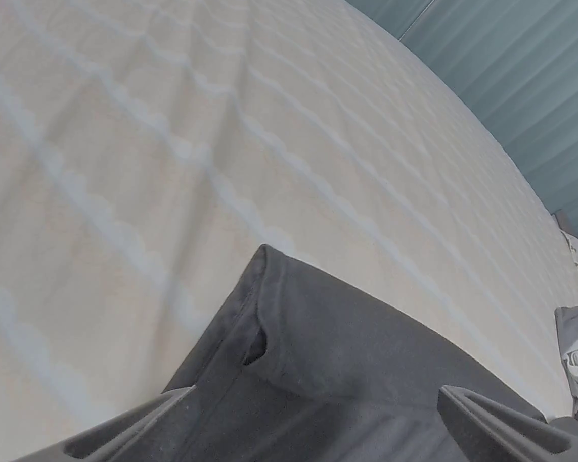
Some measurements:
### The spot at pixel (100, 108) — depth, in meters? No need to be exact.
Around 0.18 meters.

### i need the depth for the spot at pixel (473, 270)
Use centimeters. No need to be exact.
The depth is 29 centimeters.

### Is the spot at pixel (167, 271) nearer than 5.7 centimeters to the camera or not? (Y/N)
N

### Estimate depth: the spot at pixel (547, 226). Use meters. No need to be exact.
About 0.71 meters.

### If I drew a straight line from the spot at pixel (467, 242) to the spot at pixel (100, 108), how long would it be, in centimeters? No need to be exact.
That's roughly 43 centimeters.

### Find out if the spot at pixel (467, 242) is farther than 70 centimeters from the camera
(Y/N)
N

